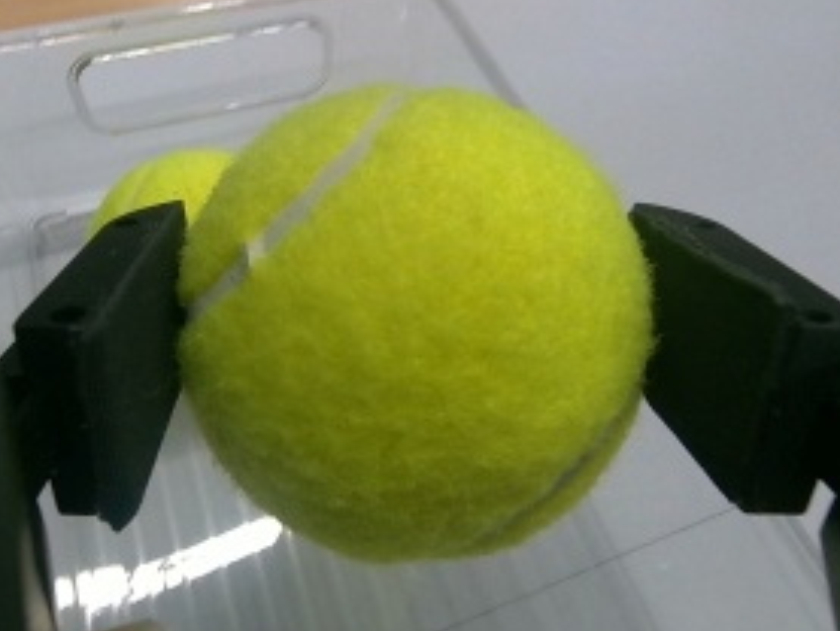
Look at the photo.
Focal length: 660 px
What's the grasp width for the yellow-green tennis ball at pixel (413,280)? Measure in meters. roughly 0.06 m
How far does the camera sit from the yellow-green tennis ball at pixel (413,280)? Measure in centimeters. 8 cm, roughly.
